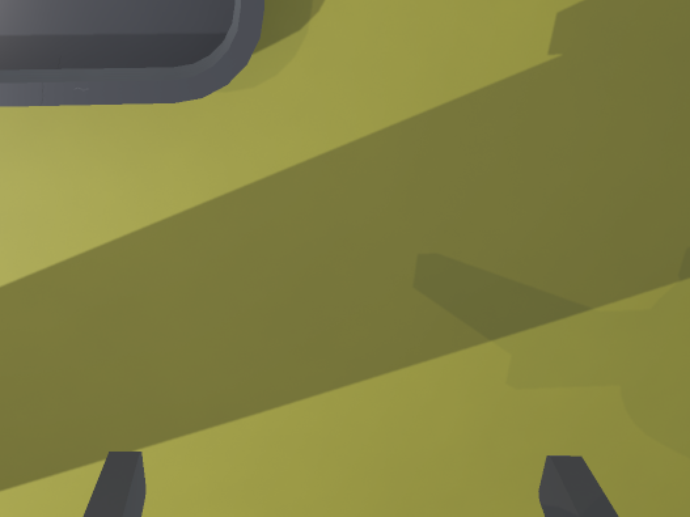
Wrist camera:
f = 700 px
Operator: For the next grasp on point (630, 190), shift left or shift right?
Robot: Hmm, right.
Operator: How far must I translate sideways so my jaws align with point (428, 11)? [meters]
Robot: Maybe 0.04 m to the right.
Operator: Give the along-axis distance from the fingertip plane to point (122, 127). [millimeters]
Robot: About 148 mm along the axis.
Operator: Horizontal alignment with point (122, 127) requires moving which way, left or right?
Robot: Left, as far as I can tell.
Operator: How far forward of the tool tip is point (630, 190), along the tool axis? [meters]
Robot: Roughly 0.17 m ahead of the tips.
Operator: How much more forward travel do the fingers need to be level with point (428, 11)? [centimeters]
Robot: Around 17 cm to go.
